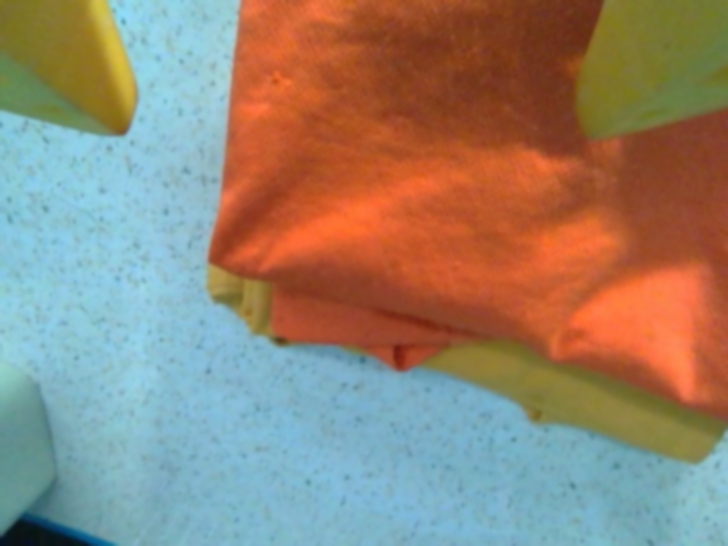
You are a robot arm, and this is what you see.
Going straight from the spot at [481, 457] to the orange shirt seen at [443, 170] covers 18.1 centimetres.
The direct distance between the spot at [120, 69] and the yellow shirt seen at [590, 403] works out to 20.1 centimetres.
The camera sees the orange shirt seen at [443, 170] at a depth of 13.6 centimetres.
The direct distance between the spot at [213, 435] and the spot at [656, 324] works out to 25.2 centimetres.
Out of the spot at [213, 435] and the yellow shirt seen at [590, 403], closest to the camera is the yellow shirt seen at [590, 403].
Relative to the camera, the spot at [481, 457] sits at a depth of 24.8 centimetres.
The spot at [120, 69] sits 8.8 centimetres from the camera.
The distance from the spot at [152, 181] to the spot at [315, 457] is 18.4 centimetres.
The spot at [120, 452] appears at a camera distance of 30.7 centimetres.
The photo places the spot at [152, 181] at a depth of 21.8 centimetres.
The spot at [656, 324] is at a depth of 15.0 centimetres.
